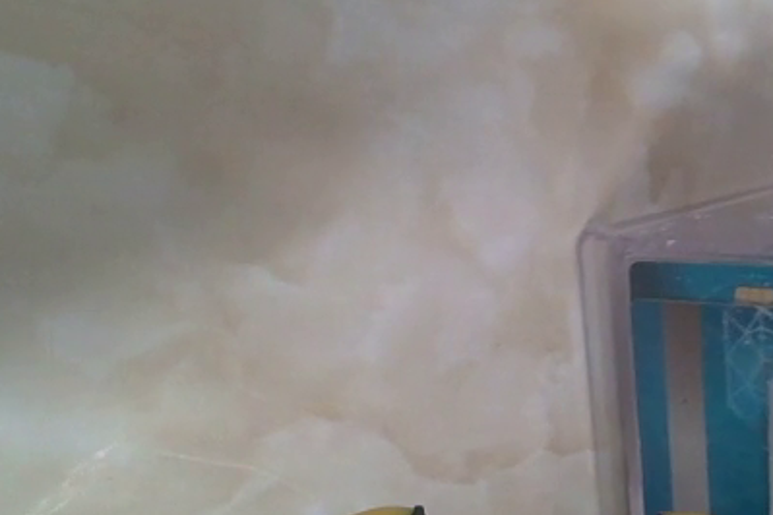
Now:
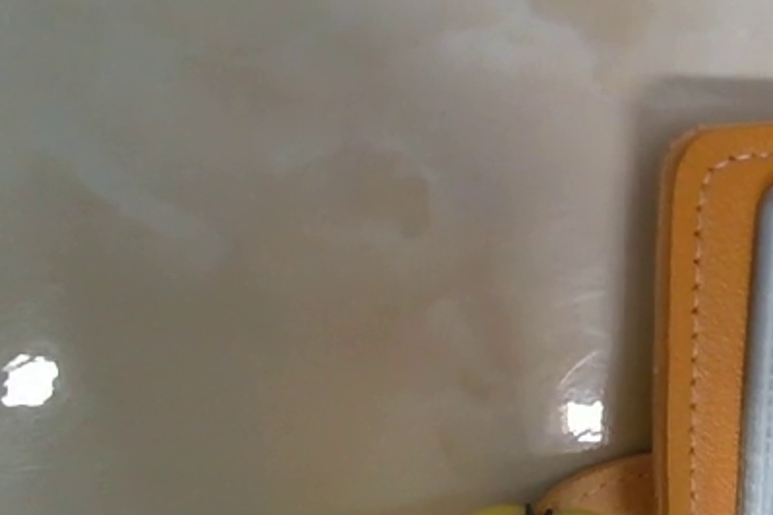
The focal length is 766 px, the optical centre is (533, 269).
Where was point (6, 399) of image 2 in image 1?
out of view
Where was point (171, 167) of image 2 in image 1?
out of view
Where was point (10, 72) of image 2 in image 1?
out of view
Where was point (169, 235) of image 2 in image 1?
out of view
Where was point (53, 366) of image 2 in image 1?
out of view
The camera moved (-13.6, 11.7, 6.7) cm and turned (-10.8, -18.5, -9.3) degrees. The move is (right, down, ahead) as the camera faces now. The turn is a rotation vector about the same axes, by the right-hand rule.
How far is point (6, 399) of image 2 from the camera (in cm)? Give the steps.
Match in image 1: out of view, so can't triangulate
Depth by eye: about 7.4 cm
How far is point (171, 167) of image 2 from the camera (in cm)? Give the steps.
Match in image 1: out of view, so can't triangulate
Depth by eye: about 7.1 cm
